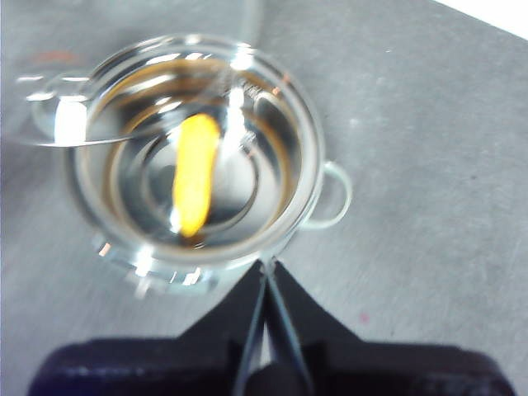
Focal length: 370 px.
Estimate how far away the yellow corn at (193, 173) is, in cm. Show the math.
Physical span: about 13.3 cm
Opposite edges: (185, 236), (202, 113)
Span in the image = sqrt((202 - 185)^2 + (236 - 113)^2) = 124 px
Depth = focal length * physical span / span in the image = 370 * 13.3 / 124 = 39.7 cm
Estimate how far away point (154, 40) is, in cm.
37.6
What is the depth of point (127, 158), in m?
0.40
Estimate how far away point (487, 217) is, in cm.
50.9
